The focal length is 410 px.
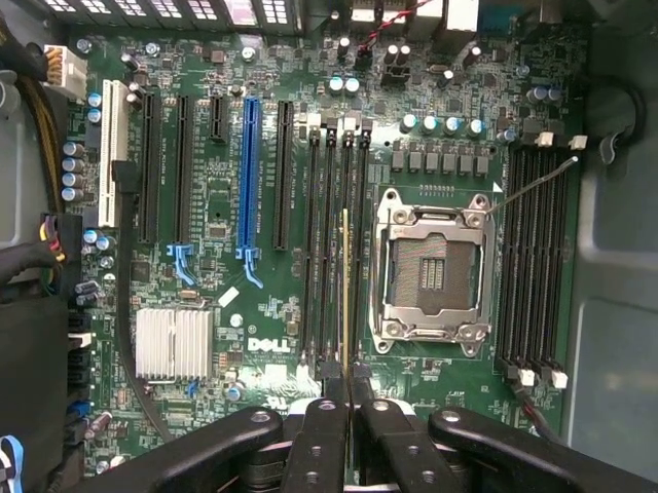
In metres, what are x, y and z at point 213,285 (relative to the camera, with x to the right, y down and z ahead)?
(-0.072, 0.021, 0.254)

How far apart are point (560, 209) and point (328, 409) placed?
217mm

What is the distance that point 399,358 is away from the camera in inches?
10.15

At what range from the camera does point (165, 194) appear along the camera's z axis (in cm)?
25.1

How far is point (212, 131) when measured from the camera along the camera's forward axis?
0.800 feet

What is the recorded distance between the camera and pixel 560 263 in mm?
252

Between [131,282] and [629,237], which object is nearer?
[629,237]

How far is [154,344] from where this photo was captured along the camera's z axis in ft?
0.810

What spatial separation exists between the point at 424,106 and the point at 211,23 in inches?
5.41

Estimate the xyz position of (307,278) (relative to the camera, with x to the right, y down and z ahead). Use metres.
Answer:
(-0.012, 0.017, 0.252)

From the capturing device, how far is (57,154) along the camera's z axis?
24.0cm

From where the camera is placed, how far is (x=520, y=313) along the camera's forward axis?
252 mm

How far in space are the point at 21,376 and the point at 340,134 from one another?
213 millimetres

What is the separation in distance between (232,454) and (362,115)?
0.212m

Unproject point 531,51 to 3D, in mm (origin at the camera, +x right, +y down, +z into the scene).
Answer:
(128, -126, 252)

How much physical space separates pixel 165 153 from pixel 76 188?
0.058 m

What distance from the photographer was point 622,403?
215mm

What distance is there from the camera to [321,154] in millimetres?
250

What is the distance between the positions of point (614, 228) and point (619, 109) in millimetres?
68
